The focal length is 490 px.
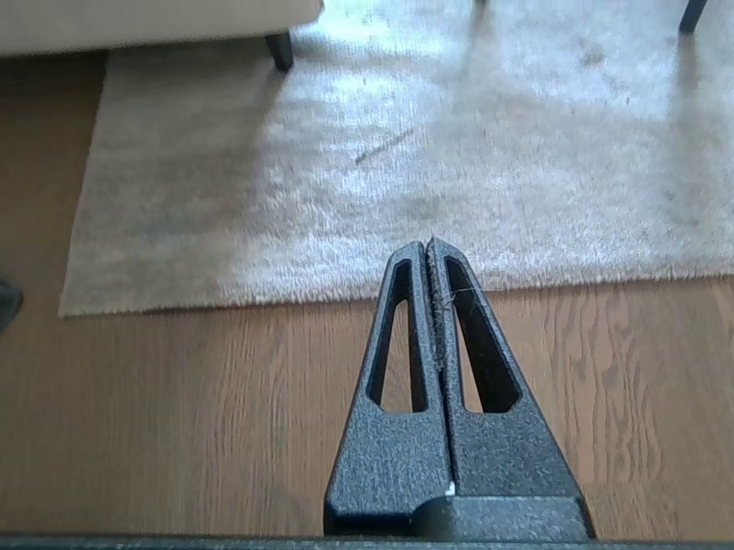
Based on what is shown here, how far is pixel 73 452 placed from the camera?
691 millimetres

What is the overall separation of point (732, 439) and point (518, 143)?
516 millimetres

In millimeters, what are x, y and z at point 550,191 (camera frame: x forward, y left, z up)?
(758, -286, 130)

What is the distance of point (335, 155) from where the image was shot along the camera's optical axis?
32.17 inches

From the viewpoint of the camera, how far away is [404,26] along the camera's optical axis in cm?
90.9

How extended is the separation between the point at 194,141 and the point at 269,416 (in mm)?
482

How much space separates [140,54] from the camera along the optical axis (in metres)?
0.93

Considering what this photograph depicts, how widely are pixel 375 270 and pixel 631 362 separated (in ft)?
1.24

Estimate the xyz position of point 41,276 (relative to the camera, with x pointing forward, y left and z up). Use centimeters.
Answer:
(79.5, 51.2, -0.2)

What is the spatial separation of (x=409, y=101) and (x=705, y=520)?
73.5 centimetres

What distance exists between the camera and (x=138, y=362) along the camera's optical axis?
729 mm

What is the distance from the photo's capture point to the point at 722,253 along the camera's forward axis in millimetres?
699

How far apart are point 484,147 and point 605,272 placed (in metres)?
0.27

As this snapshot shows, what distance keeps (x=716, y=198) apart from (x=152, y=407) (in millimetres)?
892

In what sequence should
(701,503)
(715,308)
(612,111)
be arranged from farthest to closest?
1. (612,111)
2. (715,308)
3. (701,503)

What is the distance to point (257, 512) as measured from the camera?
638mm

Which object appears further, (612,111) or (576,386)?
(612,111)

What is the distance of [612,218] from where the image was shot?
73.2cm

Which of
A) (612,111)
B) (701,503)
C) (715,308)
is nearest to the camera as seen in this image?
(701,503)

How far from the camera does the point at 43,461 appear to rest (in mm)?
690

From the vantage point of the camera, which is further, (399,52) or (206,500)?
(399,52)

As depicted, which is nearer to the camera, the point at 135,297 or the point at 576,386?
the point at 576,386

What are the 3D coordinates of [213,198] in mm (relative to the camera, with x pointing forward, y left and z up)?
(806, 247, 122)
